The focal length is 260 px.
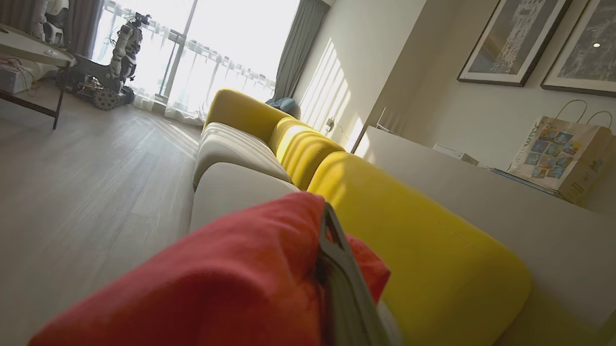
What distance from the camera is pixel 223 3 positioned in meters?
3.252

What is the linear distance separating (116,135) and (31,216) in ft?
4.272

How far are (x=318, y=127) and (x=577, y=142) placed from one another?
1.926 meters

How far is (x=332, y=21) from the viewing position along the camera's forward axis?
340.3 centimetres

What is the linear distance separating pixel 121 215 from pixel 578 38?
7.700 ft

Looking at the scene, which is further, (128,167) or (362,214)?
(128,167)

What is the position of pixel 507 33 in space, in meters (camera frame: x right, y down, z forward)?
(1.206, -0.842, 1.556)

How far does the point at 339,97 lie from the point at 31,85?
2.764 metres

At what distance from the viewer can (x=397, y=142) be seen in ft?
5.113

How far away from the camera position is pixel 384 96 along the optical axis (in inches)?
77.11

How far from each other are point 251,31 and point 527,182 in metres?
3.453

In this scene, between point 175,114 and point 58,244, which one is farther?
point 175,114

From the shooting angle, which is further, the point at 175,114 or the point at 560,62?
the point at 175,114

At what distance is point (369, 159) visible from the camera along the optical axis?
1730 millimetres

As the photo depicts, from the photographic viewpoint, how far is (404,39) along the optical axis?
75.87 inches

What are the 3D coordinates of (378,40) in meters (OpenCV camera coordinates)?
(0.600, -1.121, 2.235)

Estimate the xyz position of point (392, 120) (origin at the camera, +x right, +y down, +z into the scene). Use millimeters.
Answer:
(638, -395, 2013)

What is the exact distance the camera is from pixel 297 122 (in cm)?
243.0

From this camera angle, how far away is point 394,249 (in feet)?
3.058

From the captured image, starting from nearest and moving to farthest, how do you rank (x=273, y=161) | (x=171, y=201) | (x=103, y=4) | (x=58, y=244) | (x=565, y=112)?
(x=58, y=244), (x=565, y=112), (x=171, y=201), (x=273, y=161), (x=103, y=4)

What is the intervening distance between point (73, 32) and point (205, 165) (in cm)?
247.4

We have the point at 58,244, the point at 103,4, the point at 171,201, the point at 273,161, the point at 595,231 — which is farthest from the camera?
the point at 103,4

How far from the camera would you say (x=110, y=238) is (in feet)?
3.604
